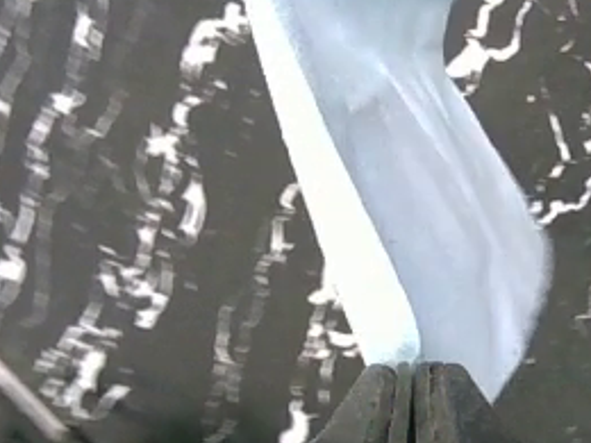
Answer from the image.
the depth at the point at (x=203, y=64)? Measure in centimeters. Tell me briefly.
The point at (x=203, y=64) has a depth from the camera of 42.8 cm.
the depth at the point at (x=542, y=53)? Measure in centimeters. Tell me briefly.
The point at (x=542, y=53) has a depth from the camera of 31.1 cm.
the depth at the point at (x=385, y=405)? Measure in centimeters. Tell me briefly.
The point at (x=385, y=405) has a depth from the camera of 12.0 cm.
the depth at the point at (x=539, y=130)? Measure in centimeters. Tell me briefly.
The point at (x=539, y=130) has a depth from the camera of 31.0 cm.
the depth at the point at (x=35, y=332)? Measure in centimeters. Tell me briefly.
The point at (x=35, y=332) has a depth from the camera of 50.8 cm.
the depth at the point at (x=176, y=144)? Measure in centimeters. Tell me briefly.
The point at (x=176, y=144) has a depth from the camera of 43.8 cm.
